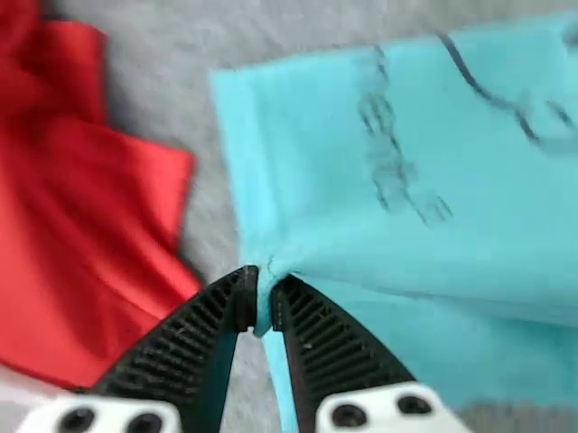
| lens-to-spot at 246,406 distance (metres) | 0.197 |
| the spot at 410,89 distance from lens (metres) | 0.177 |
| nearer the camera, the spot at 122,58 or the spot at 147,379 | spot at 147,379 |
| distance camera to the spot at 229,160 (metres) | 0.187 |
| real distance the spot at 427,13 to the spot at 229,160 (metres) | 0.107 |
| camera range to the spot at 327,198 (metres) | 0.178 |
